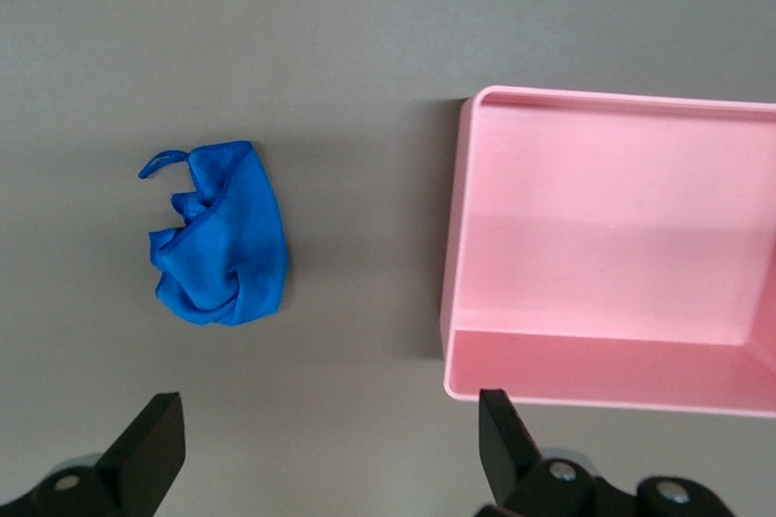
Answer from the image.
Prompt: Determine if the end effector, advanced 20 centimeters along its pointing direction, would still be short of the pink bin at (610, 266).
Response: yep

Prompt: Relative to the gripper, how far over to the left or right is the pink bin? Use centimetres.
Response: right by 24.4

